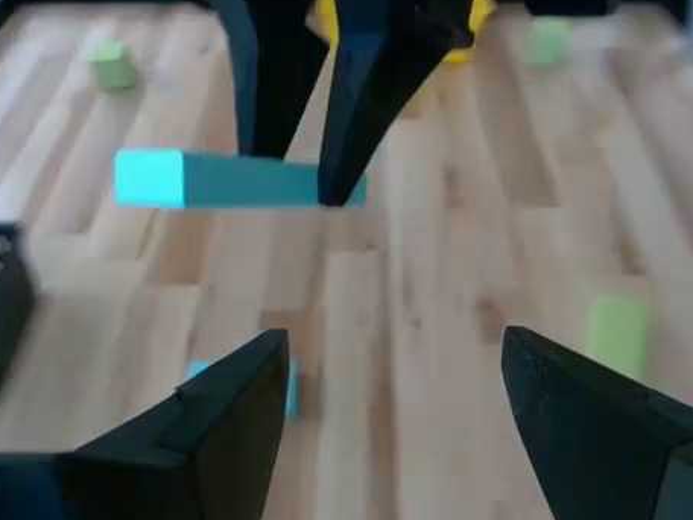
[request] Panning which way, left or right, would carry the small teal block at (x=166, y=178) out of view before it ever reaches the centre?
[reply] Right.
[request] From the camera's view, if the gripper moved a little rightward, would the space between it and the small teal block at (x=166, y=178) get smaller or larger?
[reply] Larger.
